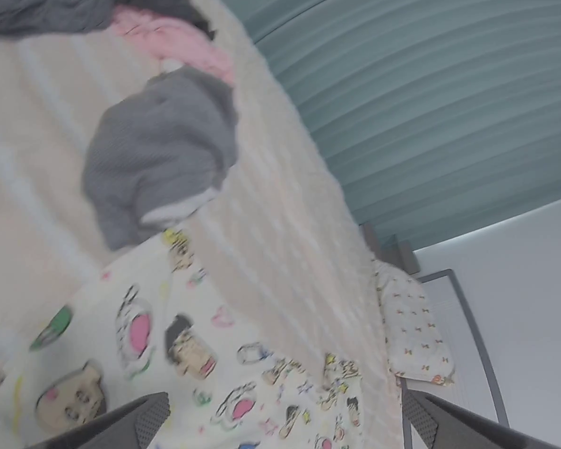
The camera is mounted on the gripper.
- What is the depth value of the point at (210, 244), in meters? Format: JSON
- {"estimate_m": 0.287}
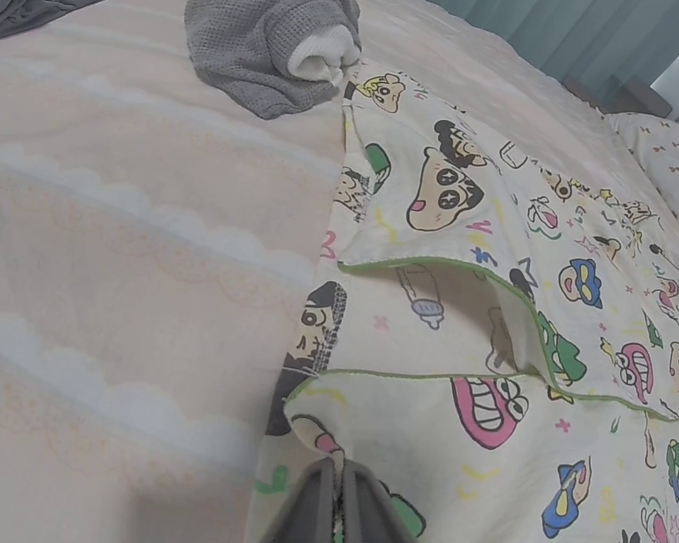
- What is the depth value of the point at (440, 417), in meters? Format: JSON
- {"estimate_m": 0.120}
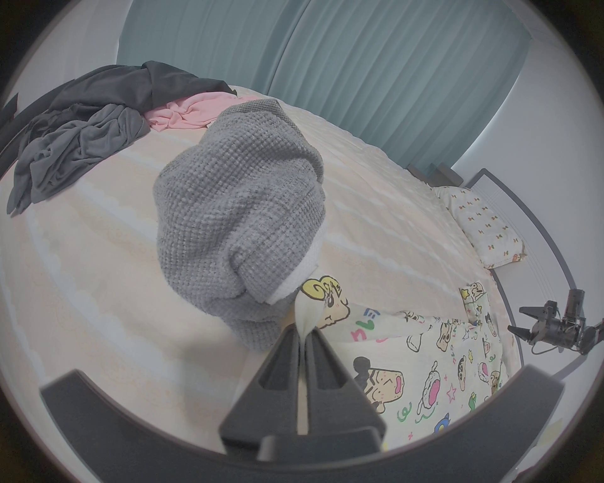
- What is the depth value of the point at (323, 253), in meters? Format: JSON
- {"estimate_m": 0.159}
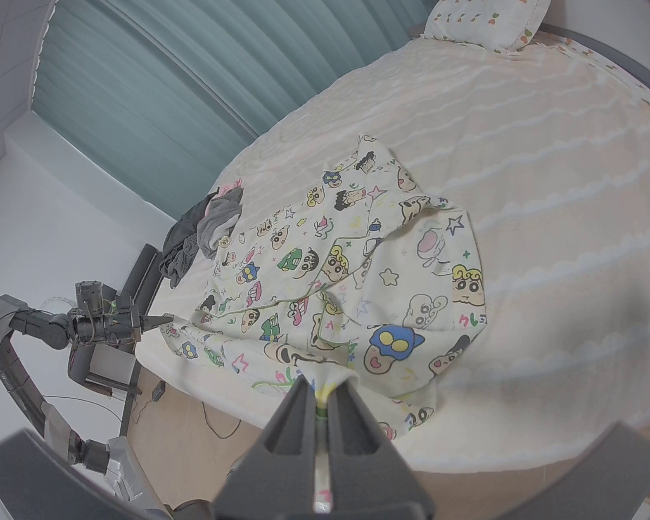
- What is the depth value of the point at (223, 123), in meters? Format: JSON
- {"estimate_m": 1.422}
